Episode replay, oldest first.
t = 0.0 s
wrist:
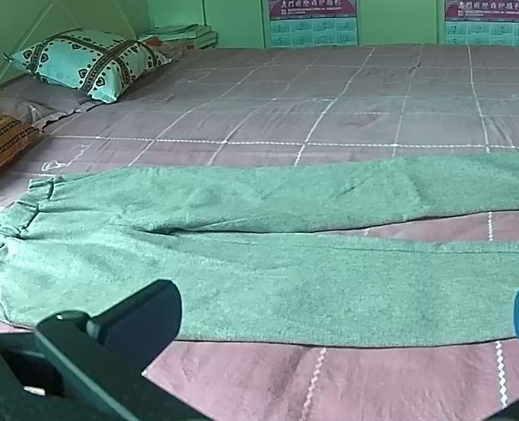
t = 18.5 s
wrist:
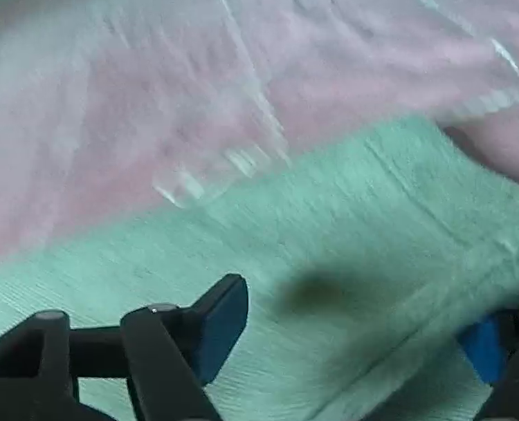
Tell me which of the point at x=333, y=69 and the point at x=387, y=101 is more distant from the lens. The point at x=333, y=69.
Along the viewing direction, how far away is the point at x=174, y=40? Roughly 43.3 cm.
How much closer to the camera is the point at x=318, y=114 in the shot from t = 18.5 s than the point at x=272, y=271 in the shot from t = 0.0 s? 27.1 cm.
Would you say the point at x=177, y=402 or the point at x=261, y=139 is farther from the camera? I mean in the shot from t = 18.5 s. The point at x=261, y=139.
